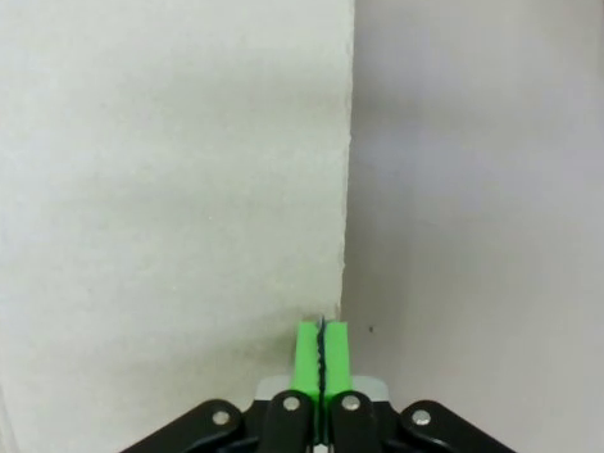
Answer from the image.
What's the depth to pixel (135, 343)?
1: 13 centimetres
2: 43 centimetres
3: 29 centimetres
4: 19 centimetres
1: 13 centimetres
Could you estimate how far pixel (13, 326) is from the camera?
1: 19 centimetres
2: 12 centimetres
2: 12 centimetres
Not the pixel distance, the real one: how far is pixel (13, 326) from pixel (135, 50)?
1: 9 centimetres
2: 13 centimetres
1: 9 centimetres
What's the 3D distance pixel (126, 208) to pixel (135, 343)?
1: 7 centimetres
2: 4 centimetres
2: 4 centimetres
What's the camera depth reading for pixel (42, 202)?
1: 12 centimetres
2: 7 centimetres
1: 12 centimetres
Do you think pixel (386, 9) or pixel (126, 208) is closer to the camera?
1: pixel (386, 9)
2: pixel (126, 208)
2: pixel (126, 208)
Give the depth of pixel (135, 50) relative to the camera.
1: 25 centimetres
2: 12 centimetres
2: 12 centimetres
Under 40 centimetres from the camera, pixel (402, 393)?
1: No
2: Yes
2: Yes
